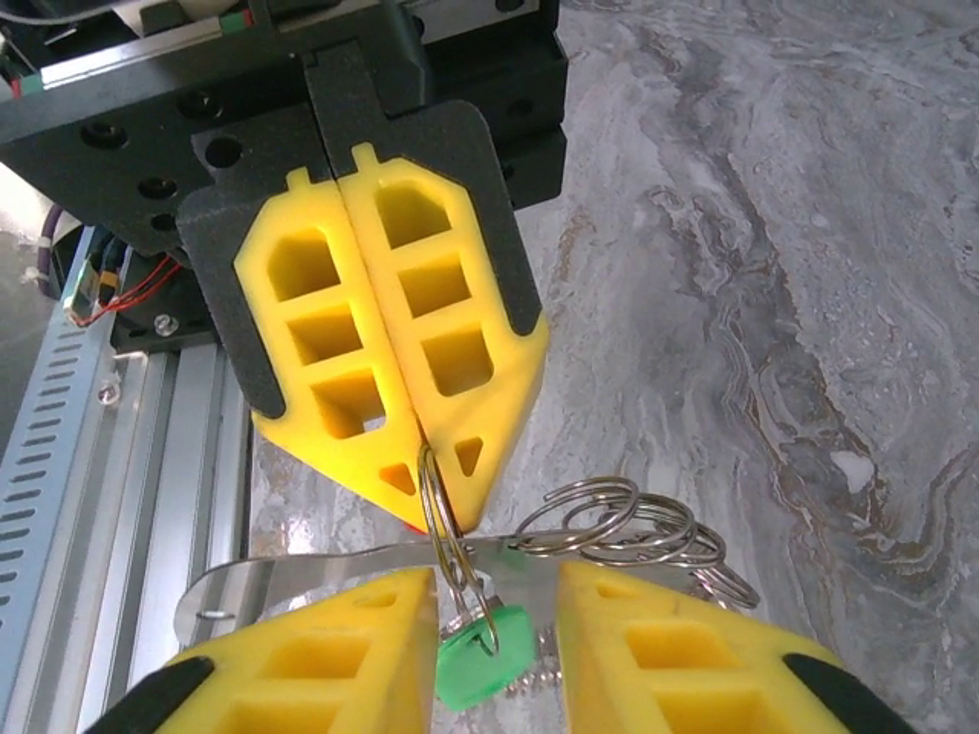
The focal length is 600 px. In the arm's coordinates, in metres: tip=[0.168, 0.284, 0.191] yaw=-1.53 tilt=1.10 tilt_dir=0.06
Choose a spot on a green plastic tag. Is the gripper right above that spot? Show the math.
Green plastic tag: pixel (474, 661)
Where the gripper would land: (503, 634)
Gap right in the picture ≈ -0.006 m
Gap up in the picture ≈ -0.004 m
Picture right, in the arm's axes = (cos(yaw), sin(yaw)) = (cos(-1.53), sin(-1.53)) = (0.041, -0.999)
Picture up, in the arm's axes = (-sin(yaw), cos(yaw)) = (0.999, 0.041)
Move = gap right * picture right + gap up * picture up = -0.006 * (0.041, -0.999) + (-0.004) * (0.999, 0.041) = (-0.004, 0.006) m
New position = tip + move = (0.168, 0.284) + (-0.004, 0.006) = (0.164, 0.290) m
Length of the move = sqrt((-0.004)^2 + 0.006^2) = 0.007 m
Lined up (within 0.02 m)? 0.007 < 0.02, so yes
